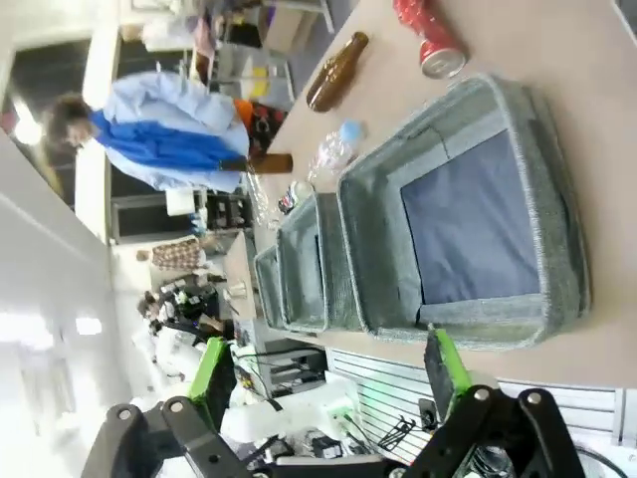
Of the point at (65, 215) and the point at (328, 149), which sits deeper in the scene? The point at (65, 215) is more distant.
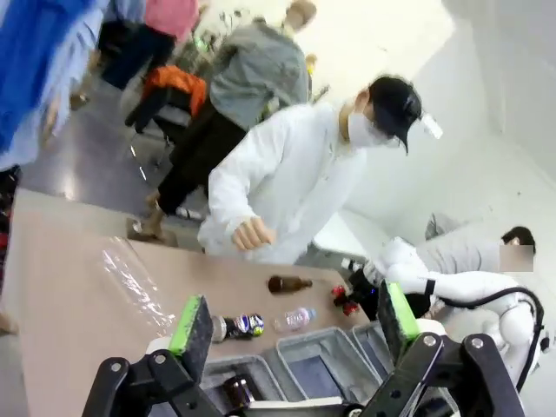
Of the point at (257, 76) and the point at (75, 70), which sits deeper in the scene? The point at (257, 76) is more distant.
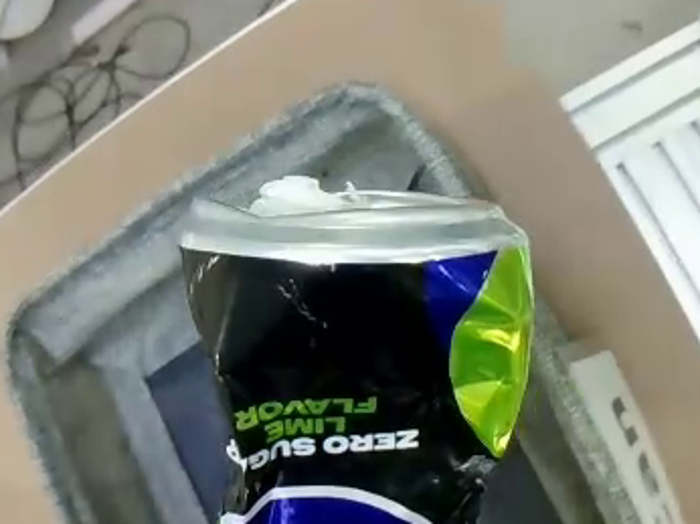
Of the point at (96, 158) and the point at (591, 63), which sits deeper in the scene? The point at (591, 63) is more distant.
